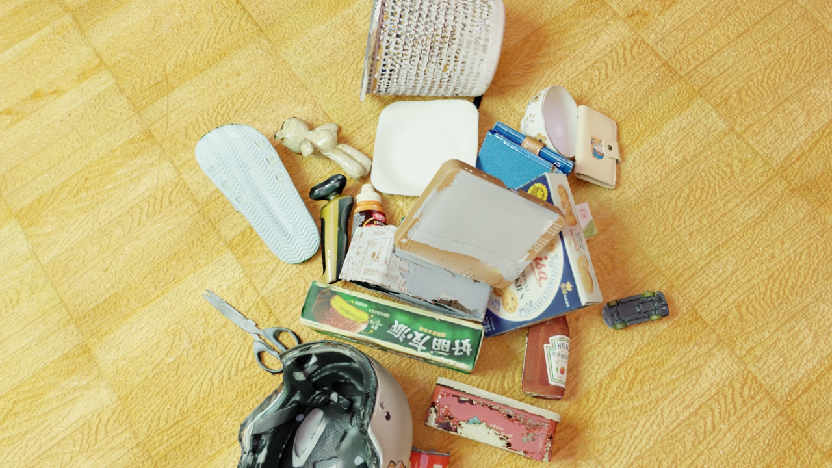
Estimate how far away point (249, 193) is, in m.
0.87
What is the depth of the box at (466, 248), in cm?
75.6
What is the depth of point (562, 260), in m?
0.79
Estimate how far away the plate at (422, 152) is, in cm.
92.6
